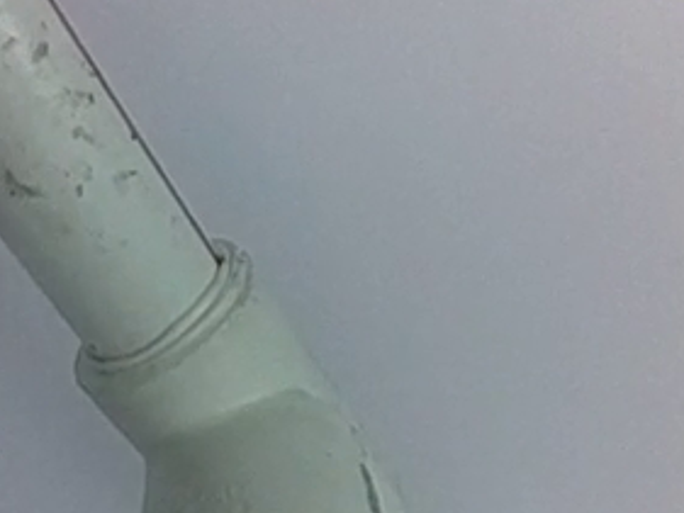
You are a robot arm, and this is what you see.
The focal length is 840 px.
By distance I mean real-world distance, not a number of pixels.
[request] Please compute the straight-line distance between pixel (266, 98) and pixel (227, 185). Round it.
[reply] about 5 cm
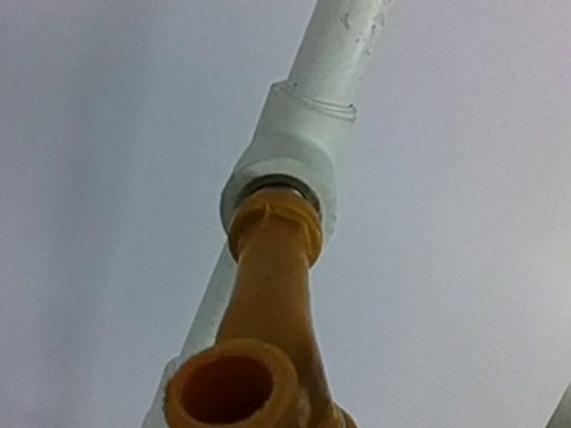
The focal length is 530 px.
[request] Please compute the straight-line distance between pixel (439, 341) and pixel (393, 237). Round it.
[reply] about 15 cm
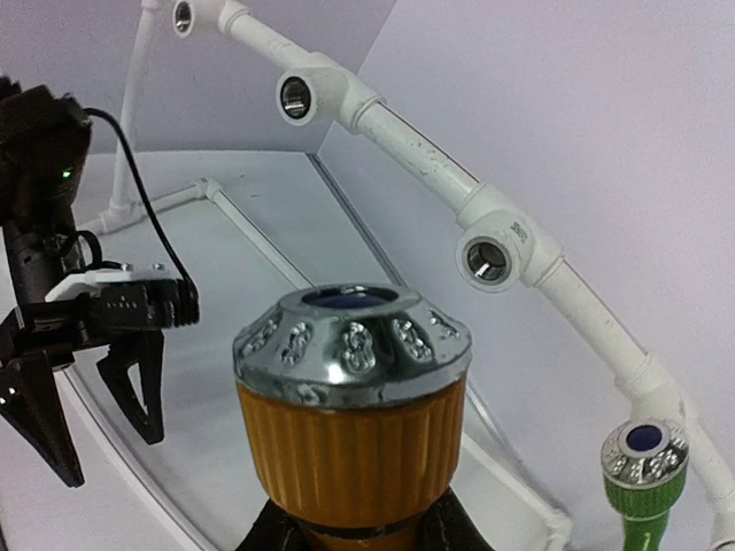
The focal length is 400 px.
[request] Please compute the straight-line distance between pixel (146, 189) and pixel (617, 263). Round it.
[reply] about 77 cm
